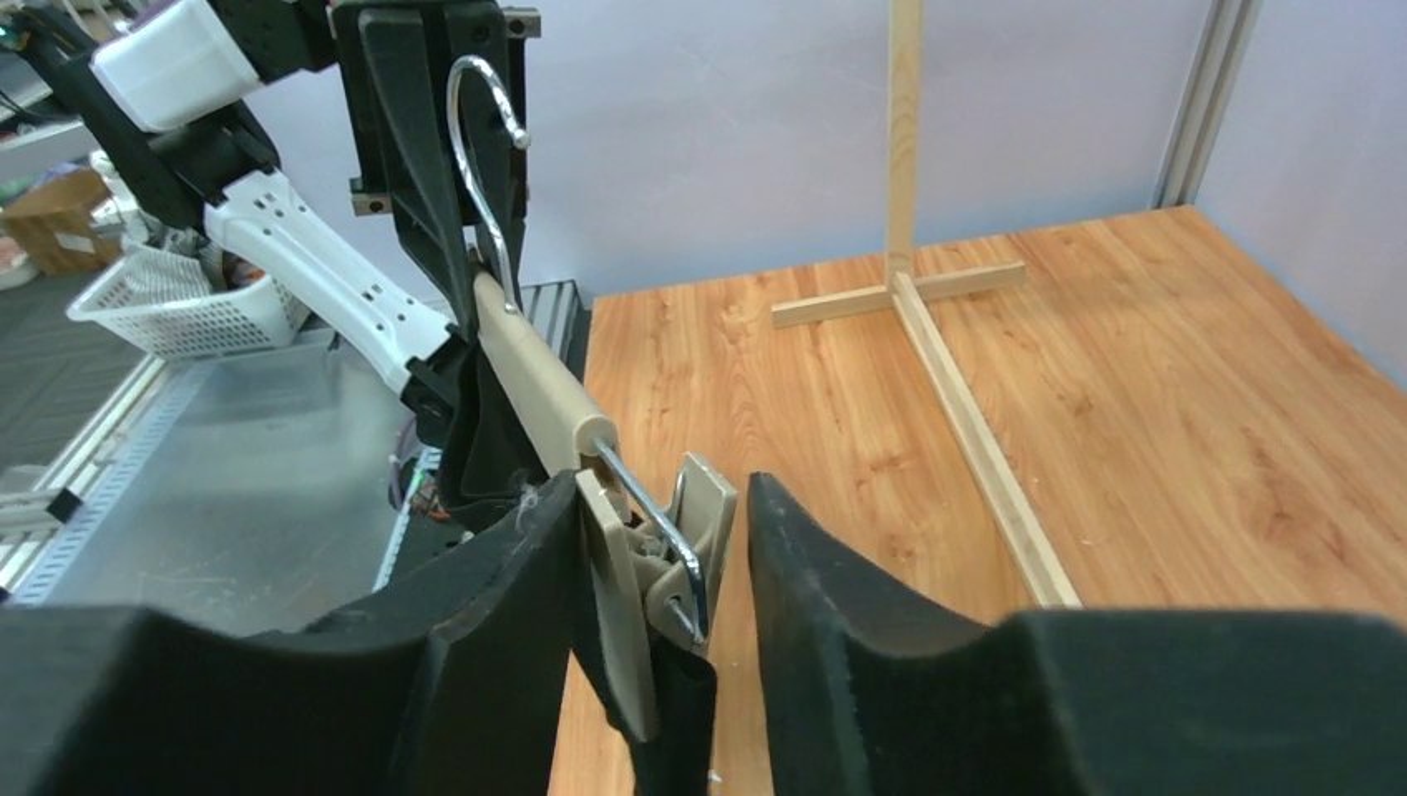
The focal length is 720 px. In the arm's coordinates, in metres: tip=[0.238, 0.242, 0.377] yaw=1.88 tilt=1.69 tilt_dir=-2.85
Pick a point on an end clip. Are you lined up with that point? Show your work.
End clip: pixel (689, 549)
Going straight down, the gripper lands: below the picture
Gap right in the picture ≈ 0.005 m
Gap up in the picture ≈ -0.017 m (measured parallel to the ground, though from here the point appears above the landing spot)
Picture right, in the arm's axes = (cos(yaw), sin(yaw)) = (cos(1.88), sin(1.88)) = (-0.304, 0.953)
Picture up, in the arm's axes = (-sin(yaw), cos(yaw)) = (-0.953, -0.304)
Move = gap right × picture right + gap up × picture up = 0.005 × (-0.304, 0.953) + (-0.017) × (-0.953, -0.304) = (0.015, 0.010) m
New position = tip + move = (0.238, 0.242) + (0.015, 0.010) = (0.253, 0.252) m
Distance to move = √(0.015² + 0.010²) = 0.018 m
Lined up (within 0.02 m)? 0.018 < 0.02, so yes
